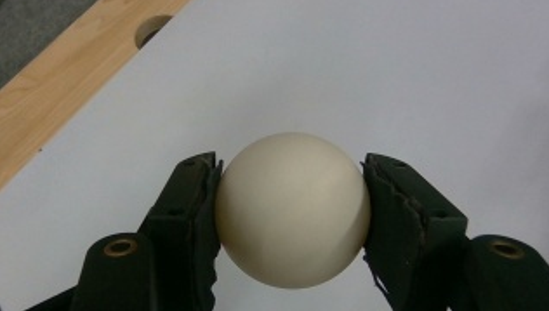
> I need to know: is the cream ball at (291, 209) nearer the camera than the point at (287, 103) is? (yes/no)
yes
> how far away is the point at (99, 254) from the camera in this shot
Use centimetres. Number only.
6.8
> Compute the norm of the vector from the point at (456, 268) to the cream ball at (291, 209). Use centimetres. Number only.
3.5
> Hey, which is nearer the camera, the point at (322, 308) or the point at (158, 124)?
point at (322, 308)
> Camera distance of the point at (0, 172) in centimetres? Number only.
30.9
